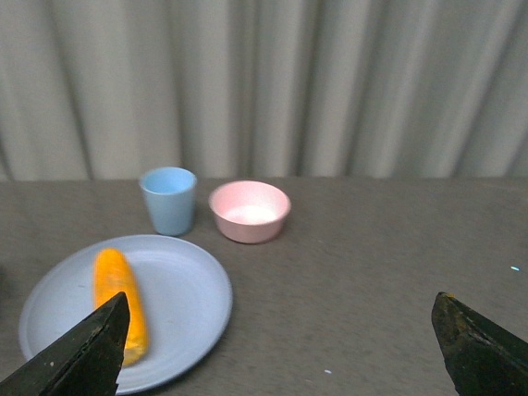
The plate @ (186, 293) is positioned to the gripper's left.
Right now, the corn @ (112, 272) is 35.7 cm from the gripper tips.
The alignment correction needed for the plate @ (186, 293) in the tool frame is 7.9 cm left and 23.7 cm down.
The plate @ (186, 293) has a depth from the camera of 45.4 cm.
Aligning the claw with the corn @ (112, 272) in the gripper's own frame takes 15.8 cm left and 19.2 cm down.
